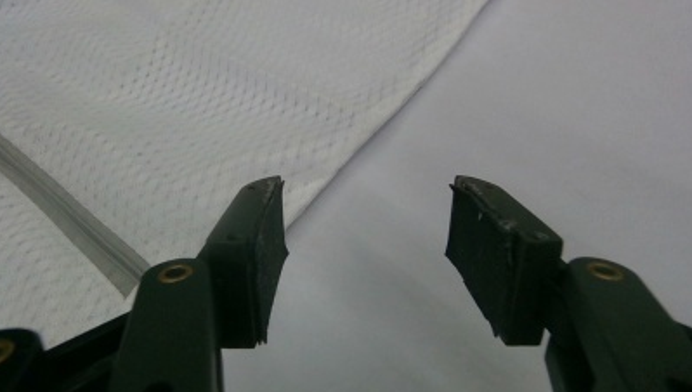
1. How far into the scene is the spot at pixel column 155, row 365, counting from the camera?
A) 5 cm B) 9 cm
A
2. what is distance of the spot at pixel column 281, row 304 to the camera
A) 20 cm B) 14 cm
B
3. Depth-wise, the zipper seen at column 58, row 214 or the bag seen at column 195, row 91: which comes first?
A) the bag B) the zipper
B
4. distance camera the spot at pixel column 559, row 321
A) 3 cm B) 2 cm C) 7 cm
C
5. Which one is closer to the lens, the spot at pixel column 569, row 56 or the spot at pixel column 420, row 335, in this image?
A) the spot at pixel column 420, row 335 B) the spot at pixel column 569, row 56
A
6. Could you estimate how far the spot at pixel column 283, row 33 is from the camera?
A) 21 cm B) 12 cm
A
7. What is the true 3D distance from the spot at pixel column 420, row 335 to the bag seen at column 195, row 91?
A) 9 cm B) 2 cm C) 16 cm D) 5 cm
C
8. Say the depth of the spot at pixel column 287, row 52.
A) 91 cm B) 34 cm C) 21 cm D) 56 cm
C
